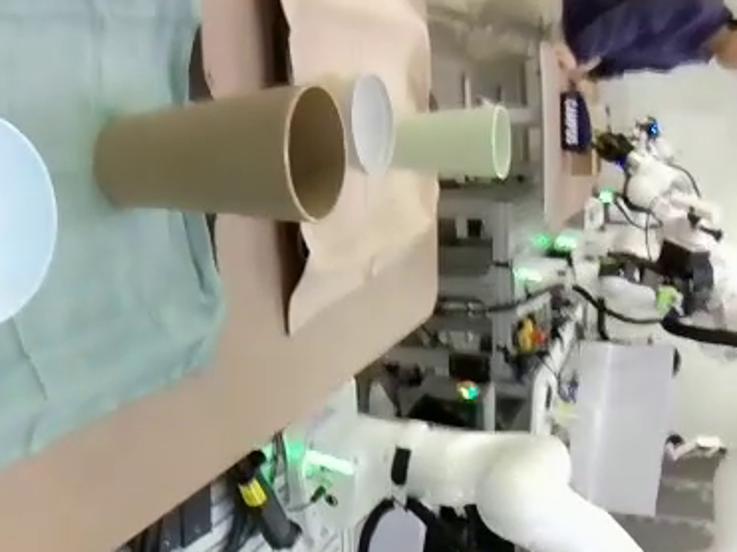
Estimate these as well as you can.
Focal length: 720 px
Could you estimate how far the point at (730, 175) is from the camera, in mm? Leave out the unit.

4363

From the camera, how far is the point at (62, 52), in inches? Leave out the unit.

18.5

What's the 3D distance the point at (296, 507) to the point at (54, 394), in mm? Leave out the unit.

689

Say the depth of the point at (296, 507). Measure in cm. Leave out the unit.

109.6

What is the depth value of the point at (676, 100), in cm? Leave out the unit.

434.4

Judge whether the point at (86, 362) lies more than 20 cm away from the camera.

Yes

